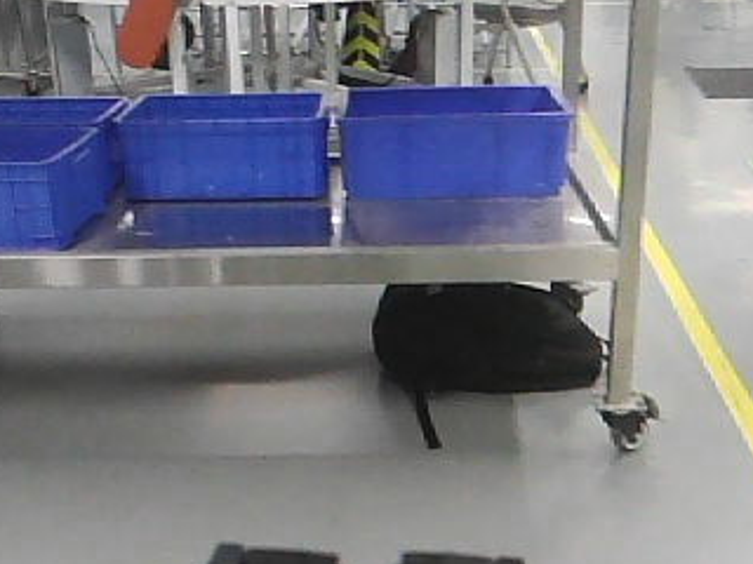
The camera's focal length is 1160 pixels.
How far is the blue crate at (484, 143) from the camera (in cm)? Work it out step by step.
True size ≈ 45.4 cm
Opposite edges: (344, 143), (568, 143)
Apparent size = 568 − 344 = 224 px
Distance from the camera = focal length × true size / apparent size = 1160 × 45.4 / 224 = 235.1 cm
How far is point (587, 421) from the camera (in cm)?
222.4
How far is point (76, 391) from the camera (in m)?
2.460
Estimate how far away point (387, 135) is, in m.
2.288
